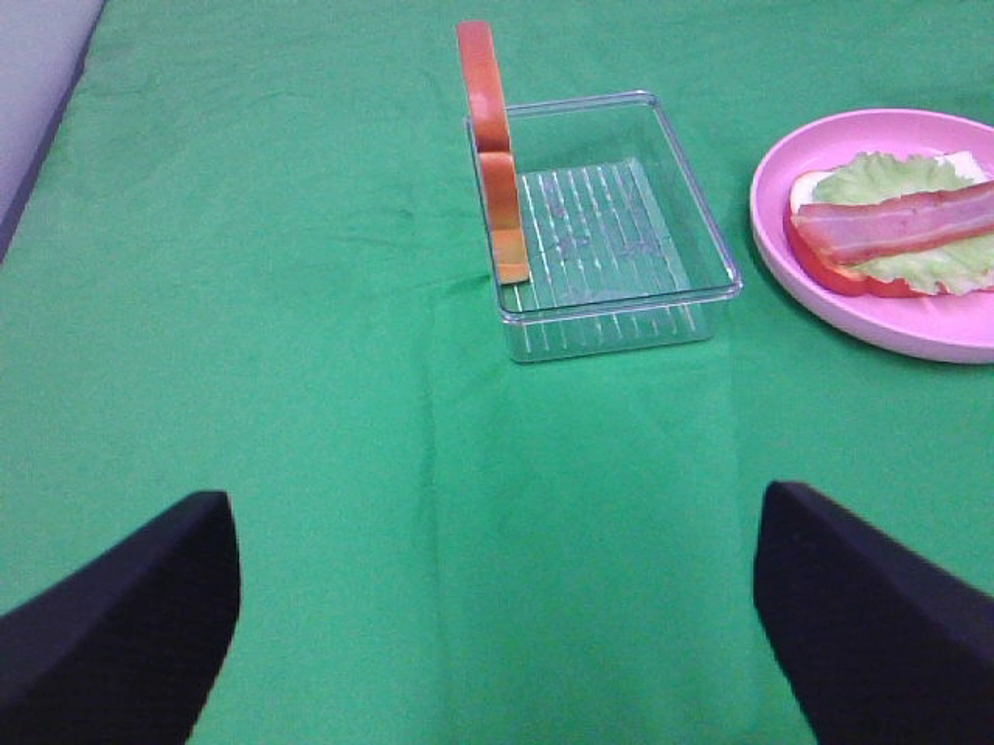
Measured along the approach axis, the fingertips are short of the plate at pixel 948,329 by 30.8 cm.
Lining my fingers up with the plate at pixel 948,329 takes a sideways move of 26.2 cm right.
